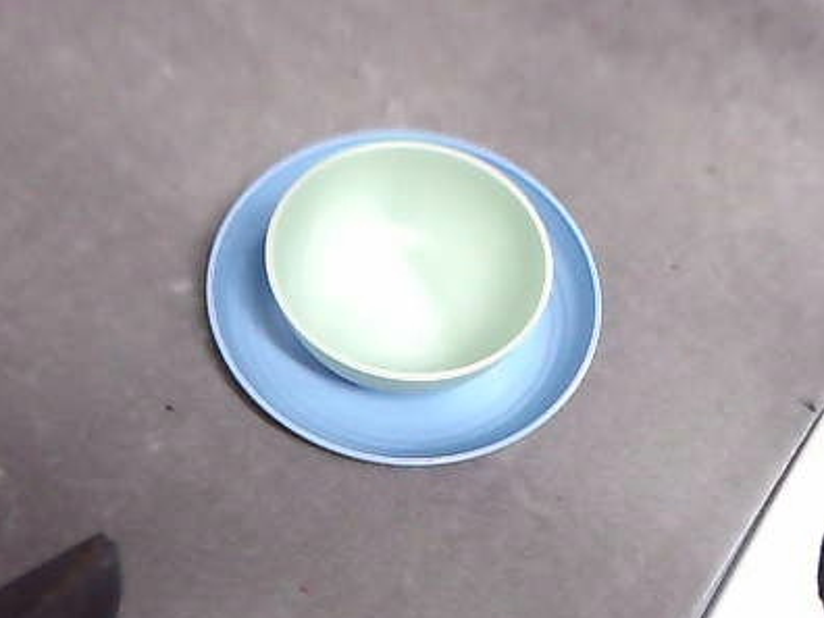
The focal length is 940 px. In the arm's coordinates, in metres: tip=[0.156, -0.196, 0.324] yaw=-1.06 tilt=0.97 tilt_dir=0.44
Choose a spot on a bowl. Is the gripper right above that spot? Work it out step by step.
Bowl: at (410, 261)
Where the gripper would land: below the image
Offset right in the image ~ -0.007 m
Offset up in the image ~ 0.273 m
Image right, in the arm's axes = (cos(yaw), sin(yaw)) = (cos(-1.06), sin(-1.06)) = (0.489, -0.872)
Image up, in the arm's axes = (-sin(yaw), cos(yaw)) = (0.872, 0.489)
Move = offset right * image right + offset up * image up = -0.007 * (0.489, -0.872) + 0.273 * (0.872, 0.489) = (0.235, 0.140) m
Goal = tip + move = (0.156, -0.196) + (0.235, 0.140) = (0.391, -0.056) m
Distance to move = sqrt(0.235**2 + 0.140**2) = 0.274 m
Lined up (within 0.02 m)? 0.274 >= 0.02, so no
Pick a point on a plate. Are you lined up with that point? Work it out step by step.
Plate: at (562, 352)
Where the gripper would land: below the image
Offset right in the image ~ 0.074 m
Offset up in the image ~ 0.224 m
Image right, in the arm's axes = (cos(yaw), sin(yaw)) = (cos(-1.06), sin(-1.06)) = (0.489, -0.872)
Image up, in the arm's axes = (-sin(yaw), cos(yaw)) = (0.872, 0.489)
Move = offset right * image right + offset up * image up = 0.074 * (0.489, -0.872) + 0.224 * (0.872, 0.489) = (0.232, 0.045) m
Goal = tip + move = (0.156, -0.196) + (0.232, 0.045) = (0.388, -0.151) m
Distance to move = sqrt(0.232**2 + 0.045**2) = 0.236 m
Lined up (within 0.02 m)? 0.236 >= 0.02, so no
